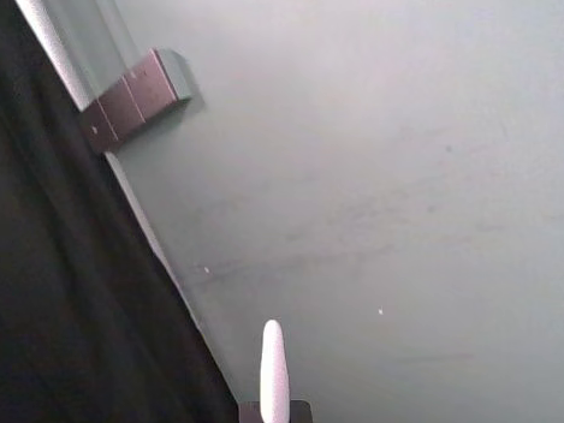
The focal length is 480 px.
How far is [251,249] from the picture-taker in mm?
833

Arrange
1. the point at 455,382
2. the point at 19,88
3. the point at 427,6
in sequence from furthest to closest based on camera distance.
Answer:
the point at 19,88, the point at 455,382, the point at 427,6

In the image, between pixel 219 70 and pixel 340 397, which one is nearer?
pixel 219 70

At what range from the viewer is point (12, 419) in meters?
0.78

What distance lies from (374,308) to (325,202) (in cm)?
18.5

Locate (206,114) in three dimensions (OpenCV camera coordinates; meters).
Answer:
(-0.125, -0.158, 0.779)

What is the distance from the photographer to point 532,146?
1.879ft

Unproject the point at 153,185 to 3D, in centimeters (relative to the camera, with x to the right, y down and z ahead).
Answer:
(-24.8, -4.9, 89.9)

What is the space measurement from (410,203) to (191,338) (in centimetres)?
52.8

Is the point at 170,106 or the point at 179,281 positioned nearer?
the point at 170,106

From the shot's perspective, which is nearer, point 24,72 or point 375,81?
point 375,81

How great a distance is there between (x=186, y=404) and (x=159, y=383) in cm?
7.3

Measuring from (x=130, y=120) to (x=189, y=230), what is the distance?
0.743 feet

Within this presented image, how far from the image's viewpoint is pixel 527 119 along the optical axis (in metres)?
0.57

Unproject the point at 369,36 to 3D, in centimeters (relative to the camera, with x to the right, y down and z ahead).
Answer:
(10.8, -21.8, 61.6)

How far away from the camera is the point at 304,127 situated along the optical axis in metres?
0.70

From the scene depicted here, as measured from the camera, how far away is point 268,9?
0.67m

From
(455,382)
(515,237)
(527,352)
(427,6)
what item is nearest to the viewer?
(427,6)

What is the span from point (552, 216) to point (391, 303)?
251mm

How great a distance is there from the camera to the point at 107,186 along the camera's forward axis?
2.961ft

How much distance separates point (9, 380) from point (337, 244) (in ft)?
2.05

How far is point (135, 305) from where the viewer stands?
36.33 inches

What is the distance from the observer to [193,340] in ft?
3.10
